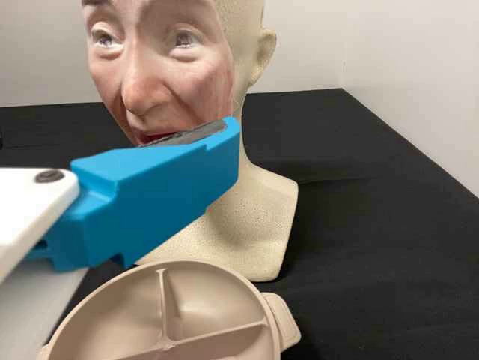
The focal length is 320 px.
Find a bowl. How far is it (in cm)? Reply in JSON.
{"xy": [216, 300], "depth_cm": 31.9}
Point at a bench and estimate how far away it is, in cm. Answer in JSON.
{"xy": [359, 210], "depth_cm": 45.8}
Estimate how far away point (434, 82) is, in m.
0.561
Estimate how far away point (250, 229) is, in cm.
35.7
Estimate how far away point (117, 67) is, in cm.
22.3
